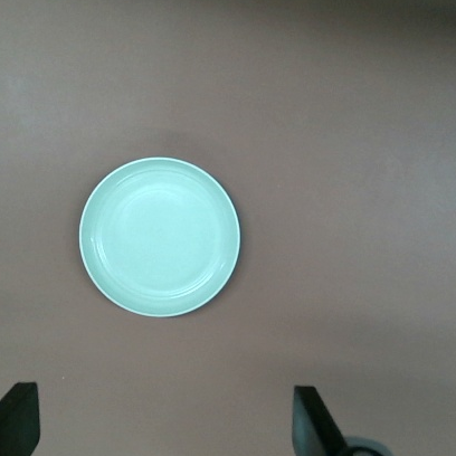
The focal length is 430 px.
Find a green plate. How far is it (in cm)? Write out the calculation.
Location: (159, 230)
Edge pixels: (79, 236), (239, 236)
Size in the image = 239 - 79 = 160 px
True size ≈ 19.9 cm
Distance from the camera = focal length · true size / size in the image = 430 · 19.9 / 160 = 53.5 cm
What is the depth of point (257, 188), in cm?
55.0
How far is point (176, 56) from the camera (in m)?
0.536
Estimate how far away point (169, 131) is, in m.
0.546
